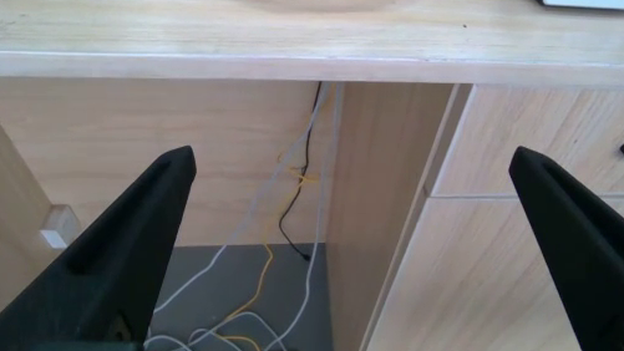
[request] Who's farther from the camera here, the spot at pixel (361, 74) or the spot at pixel (262, 316)?
[reply] Depth comparison of the spot at pixel (361, 74) and the spot at pixel (262, 316): the farther is the spot at pixel (262, 316).
[request] Which is the more distant of the spot at pixel (495, 331) and the spot at pixel (368, 79)?
[reply] Of the spot at pixel (495, 331) and the spot at pixel (368, 79), the more remote from the camera is the spot at pixel (495, 331).
[request] Camera distance of the spot at pixel (57, 31)? Give it in millimetres.
[reply] From the lens, the spot at pixel (57, 31) is about 289mm away.
[request] Which one is more distant from the lens: the spot at pixel (533, 199) or the spot at pixel (198, 35)?
[reply] Comparing the spot at pixel (198, 35) and the spot at pixel (533, 199), the more distant object is the spot at pixel (198, 35).
[request] If you stretched a string from the spot at pixel (495, 331) straight to the spot at pixel (262, 316), how long would it be? Give it in millimetres.
[reply] Between the spot at pixel (495, 331) and the spot at pixel (262, 316), the distance is 653mm.
[request] I want to know how far the spot at pixel (198, 35) is from the spot at pixel (361, 74). Give it in millimetres.
[reply] The straight-line distance between the spot at pixel (198, 35) and the spot at pixel (361, 74) is 120mm.
